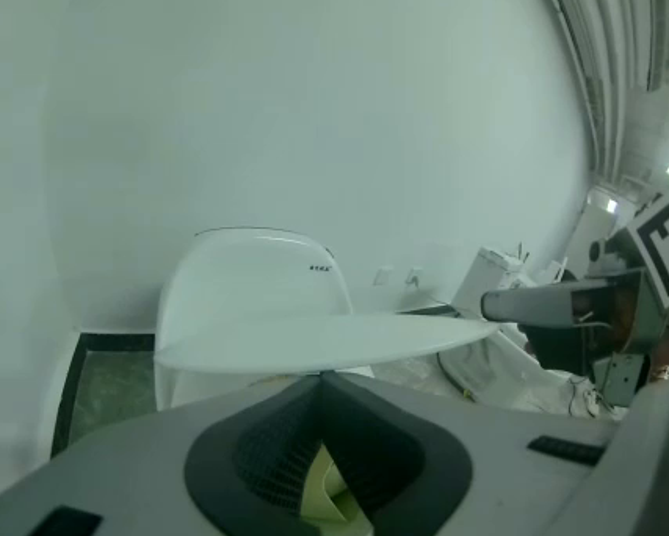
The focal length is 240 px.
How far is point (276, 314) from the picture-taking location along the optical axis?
1.515 ft

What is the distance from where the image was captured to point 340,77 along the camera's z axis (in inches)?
22.06

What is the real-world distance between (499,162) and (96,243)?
1.728m

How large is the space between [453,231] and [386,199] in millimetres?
525

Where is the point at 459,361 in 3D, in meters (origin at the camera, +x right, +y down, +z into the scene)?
(0.646, 0.477, 1.110)

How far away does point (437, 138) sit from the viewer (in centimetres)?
82.3

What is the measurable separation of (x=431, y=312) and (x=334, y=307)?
46.14 inches

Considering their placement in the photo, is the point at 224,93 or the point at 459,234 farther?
the point at 459,234

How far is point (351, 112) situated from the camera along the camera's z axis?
2.065 feet

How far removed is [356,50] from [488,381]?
4.569 ft

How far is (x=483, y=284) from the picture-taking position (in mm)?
919

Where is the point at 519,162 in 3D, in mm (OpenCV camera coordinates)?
(1147, -635, 1191)

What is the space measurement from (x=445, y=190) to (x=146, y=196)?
1110 millimetres

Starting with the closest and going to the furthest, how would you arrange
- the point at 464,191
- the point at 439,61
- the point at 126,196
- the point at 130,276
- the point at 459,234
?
the point at 126,196, the point at 130,276, the point at 439,61, the point at 464,191, the point at 459,234

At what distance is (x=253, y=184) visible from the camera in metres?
0.608

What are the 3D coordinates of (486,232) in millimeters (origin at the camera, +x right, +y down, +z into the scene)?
(945, -212, 1340)

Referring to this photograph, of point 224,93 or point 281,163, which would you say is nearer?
point 224,93

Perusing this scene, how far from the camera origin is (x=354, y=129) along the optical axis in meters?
0.661

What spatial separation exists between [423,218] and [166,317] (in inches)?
39.21

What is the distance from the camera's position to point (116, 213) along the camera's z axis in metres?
0.454

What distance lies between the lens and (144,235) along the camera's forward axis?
1.712 feet

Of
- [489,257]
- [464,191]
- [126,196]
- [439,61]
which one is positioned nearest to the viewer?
[126,196]
